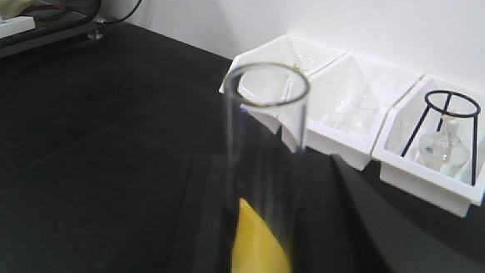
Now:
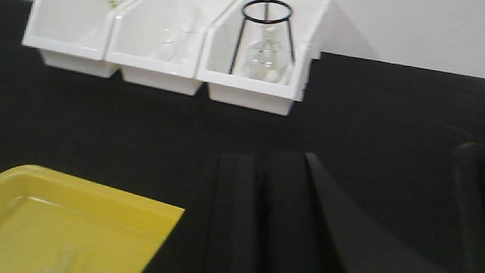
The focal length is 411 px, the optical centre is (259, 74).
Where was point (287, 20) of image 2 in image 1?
[475, 117]
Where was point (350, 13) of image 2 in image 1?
out of view
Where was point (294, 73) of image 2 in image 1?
[482, 174]
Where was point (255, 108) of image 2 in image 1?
[425, 200]
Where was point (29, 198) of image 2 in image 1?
hidden
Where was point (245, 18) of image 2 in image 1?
[429, 106]
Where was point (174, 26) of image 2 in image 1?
[342, 99]
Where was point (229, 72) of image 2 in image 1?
[403, 156]
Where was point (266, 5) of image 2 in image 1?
[449, 97]
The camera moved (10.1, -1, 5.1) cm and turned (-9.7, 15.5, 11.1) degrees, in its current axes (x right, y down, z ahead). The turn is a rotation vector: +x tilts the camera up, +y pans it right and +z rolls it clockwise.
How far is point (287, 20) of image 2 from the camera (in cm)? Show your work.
In image 1: (475, 117)
Lens distortion: small
With the camera's turn undone = (475, 117) rotated by (9.7, -15.5, -11.1) degrees = (346, 18)
Shift in x = 346 - 287 = 59 px
Pixels from centre = 346 - 259 = 87 px
Depth = (focal length · move right - pixels from centre · move ahead) / shift = (411 · 10.1 - 87 · 5.1) / 59 = (4151.1 - 443.7) / 59 = 3707.4 / 59 = 62.8 cm
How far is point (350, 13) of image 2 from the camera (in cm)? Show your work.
In image 1: out of view, so can't triangulate
Depth ≈ 73.7 cm
